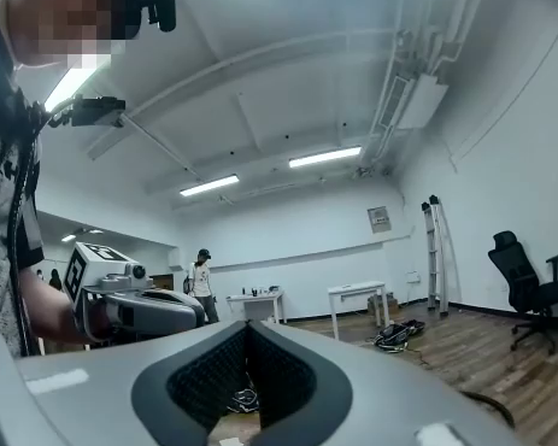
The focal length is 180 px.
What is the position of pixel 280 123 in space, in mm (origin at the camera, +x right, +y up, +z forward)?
(53, 1640, 2859)

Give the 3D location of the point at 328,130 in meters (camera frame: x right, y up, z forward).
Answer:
(0.919, 1.661, 3.158)

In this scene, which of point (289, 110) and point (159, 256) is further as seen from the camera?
point (159, 256)

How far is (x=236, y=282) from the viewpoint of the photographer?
4008 mm

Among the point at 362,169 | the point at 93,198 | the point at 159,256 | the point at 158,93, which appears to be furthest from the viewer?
the point at 159,256

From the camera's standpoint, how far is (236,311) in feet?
12.770

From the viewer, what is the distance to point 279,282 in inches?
152.48

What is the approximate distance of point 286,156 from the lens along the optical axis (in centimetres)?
335.7

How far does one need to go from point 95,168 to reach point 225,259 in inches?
132.42

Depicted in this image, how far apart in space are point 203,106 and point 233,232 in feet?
9.081

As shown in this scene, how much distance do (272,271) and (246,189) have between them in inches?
76.53

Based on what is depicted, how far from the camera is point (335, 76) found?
7.000ft

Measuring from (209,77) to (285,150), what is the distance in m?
1.740

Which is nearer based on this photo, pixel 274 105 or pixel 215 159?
pixel 274 105

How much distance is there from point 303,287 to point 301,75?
12.191 ft

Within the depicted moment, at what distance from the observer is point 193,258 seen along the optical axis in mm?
4276

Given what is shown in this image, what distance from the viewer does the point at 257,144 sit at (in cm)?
310.7

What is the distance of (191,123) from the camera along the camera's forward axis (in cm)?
247.4

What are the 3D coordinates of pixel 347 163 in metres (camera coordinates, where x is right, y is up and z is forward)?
(1.476, 1.269, 3.804)

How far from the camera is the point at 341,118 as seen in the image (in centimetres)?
286.4

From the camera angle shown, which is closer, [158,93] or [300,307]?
[158,93]

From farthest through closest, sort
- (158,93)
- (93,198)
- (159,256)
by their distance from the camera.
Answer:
(159,256) → (93,198) → (158,93)

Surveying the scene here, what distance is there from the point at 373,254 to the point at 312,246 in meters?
1.293
